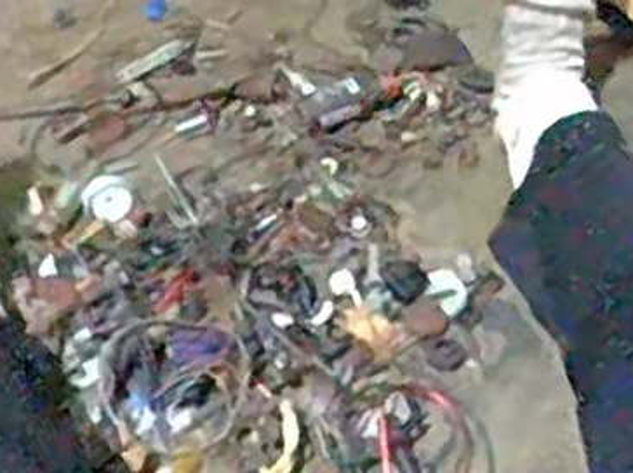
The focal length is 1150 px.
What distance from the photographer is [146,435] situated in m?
0.844

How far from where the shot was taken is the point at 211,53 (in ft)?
3.549

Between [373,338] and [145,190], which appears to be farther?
[145,190]

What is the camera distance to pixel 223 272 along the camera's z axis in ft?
2.974

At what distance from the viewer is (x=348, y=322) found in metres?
0.893

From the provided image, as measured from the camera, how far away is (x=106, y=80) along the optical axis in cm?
105.2

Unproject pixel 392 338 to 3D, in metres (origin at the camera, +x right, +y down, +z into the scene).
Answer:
(0.058, 0.078, 0.882)

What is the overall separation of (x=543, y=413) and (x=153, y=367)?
29.5 centimetres

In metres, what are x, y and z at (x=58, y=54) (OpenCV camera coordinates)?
(-0.237, -0.167, 1.051)

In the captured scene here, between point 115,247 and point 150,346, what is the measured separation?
10.3 centimetres

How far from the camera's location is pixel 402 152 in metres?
1.000

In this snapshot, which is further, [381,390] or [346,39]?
[346,39]

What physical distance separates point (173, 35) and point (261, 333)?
0.353 metres

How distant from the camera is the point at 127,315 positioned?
893 mm

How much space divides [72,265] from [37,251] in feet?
0.119

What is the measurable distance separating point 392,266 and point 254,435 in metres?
0.186

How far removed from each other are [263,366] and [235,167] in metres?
0.204

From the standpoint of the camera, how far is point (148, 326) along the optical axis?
88.4 cm

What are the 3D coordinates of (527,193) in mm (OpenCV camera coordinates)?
(168, -34, 914)

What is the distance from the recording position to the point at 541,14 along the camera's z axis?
0.894 meters

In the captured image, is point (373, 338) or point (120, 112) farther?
point (120, 112)
